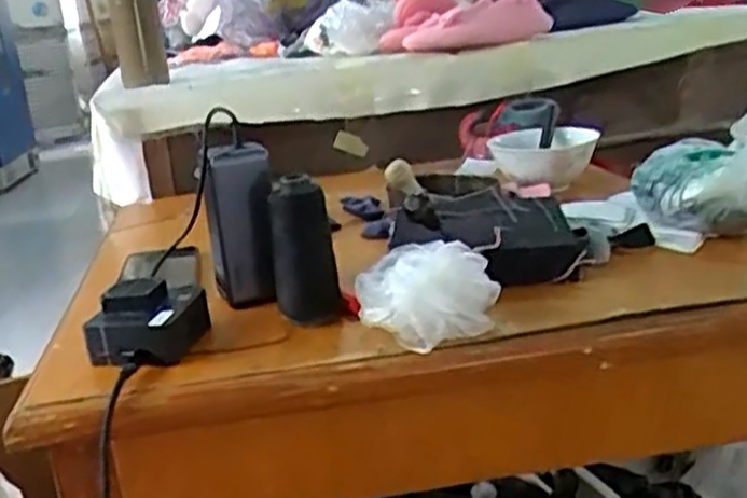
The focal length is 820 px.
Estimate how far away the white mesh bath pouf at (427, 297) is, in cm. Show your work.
Opposite edges: (354, 288), (501, 288)
True size ≈ 10.5 cm
Size in pixels = 501 - 354 = 147 px
Depth = focal length * true size / size in pixels = 820 * 10.5 / 147 = 58.6 cm
